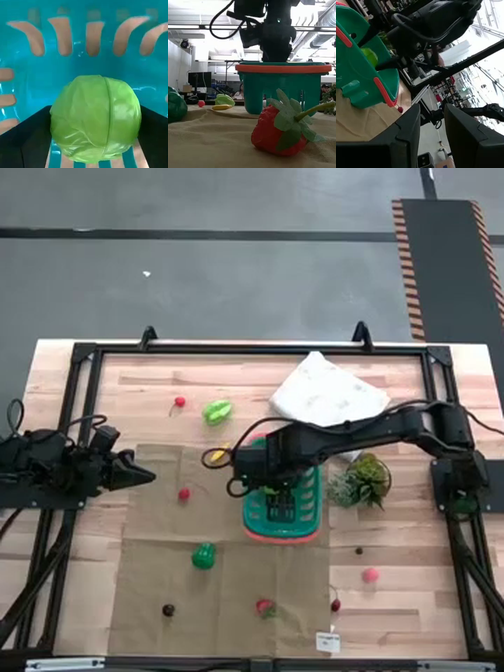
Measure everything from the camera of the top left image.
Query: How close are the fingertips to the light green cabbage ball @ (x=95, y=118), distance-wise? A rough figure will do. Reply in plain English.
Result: Close to 3 cm.
